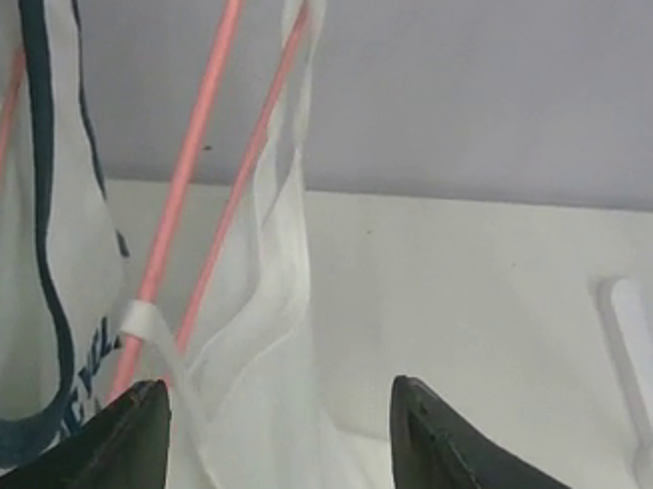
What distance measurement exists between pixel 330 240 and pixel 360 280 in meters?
0.050

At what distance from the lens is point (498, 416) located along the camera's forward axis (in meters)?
0.671

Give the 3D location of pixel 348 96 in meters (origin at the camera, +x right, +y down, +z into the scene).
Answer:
(0.018, -0.127, 0.687)

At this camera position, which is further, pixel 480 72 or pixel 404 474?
pixel 480 72

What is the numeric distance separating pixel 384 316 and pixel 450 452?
602mm

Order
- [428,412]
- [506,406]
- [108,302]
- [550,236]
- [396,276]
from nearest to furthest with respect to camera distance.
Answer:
[428,412], [108,302], [506,406], [396,276], [550,236]

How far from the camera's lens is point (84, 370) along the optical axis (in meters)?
0.413

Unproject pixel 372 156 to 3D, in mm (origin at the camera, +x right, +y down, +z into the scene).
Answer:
(42, -82, 755)

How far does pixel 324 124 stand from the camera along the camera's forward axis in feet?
2.338

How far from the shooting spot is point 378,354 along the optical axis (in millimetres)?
682

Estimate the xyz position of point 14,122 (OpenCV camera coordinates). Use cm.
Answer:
(-12.8, -5.0, 31.6)

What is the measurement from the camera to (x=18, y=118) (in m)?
0.317

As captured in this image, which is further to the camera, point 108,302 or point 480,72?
point 480,72

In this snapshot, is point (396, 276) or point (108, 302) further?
point (396, 276)

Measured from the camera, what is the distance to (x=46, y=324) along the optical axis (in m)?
0.341

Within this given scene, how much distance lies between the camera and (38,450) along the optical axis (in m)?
0.280

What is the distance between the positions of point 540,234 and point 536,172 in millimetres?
62

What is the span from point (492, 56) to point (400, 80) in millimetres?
77

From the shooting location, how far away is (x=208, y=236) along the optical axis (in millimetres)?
714

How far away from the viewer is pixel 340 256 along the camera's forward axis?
73.4cm

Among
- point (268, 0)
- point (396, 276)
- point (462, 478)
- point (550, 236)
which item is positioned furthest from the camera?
point (550, 236)

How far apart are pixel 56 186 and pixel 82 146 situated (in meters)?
0.042

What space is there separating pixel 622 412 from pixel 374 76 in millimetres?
366
